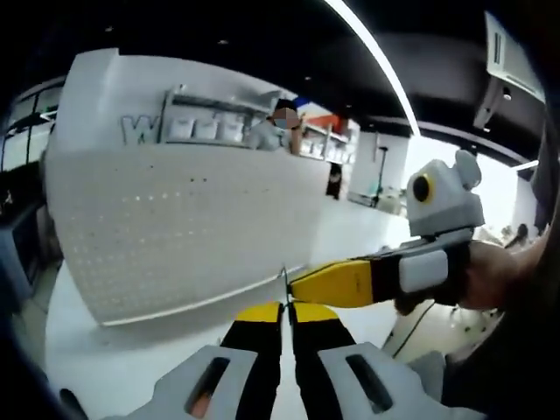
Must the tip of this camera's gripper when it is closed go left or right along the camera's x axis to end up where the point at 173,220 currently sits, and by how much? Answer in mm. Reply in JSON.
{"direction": "left", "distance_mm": 201}

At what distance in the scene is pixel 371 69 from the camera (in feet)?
6.73

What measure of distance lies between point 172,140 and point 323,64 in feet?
8.12

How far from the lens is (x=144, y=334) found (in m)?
0.25

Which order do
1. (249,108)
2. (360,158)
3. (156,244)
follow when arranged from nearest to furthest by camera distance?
1. (156,244)
2. (249,108)
3. (360,158)

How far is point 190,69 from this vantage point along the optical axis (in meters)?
1.85

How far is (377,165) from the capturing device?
14.451 feet

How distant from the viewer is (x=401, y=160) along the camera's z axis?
419.5 cm

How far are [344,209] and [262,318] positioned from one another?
164.5cm

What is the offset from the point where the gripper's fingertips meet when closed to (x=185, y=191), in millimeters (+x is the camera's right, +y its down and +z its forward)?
(-176, -92, 181)

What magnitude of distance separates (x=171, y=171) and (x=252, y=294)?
375 millimetres

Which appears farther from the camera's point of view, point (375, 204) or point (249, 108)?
point (249, 108)

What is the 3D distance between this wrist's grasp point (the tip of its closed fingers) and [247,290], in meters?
0.41

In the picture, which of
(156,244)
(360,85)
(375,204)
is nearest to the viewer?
(156,244)

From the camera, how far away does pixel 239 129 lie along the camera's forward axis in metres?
2.26

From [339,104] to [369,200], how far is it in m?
2.83

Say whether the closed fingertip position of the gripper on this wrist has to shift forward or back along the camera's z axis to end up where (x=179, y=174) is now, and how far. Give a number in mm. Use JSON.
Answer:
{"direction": "forward", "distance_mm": 164}

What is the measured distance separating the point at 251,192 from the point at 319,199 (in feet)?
0.87

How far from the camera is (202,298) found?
400 millimetres

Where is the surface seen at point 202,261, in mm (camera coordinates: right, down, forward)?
(-176, 103, 372)

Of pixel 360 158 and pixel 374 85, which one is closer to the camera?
pixel 374 85

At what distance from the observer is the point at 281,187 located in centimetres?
46.6

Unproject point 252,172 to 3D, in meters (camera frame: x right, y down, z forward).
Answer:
(-0.066, -0.090, 0.393)

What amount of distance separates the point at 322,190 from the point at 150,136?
2.55 m

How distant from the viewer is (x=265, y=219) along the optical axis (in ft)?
1.52

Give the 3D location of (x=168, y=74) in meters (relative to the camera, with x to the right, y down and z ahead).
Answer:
(-1.611, -1.961, 1.679)

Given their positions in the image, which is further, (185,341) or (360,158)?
(360,158)
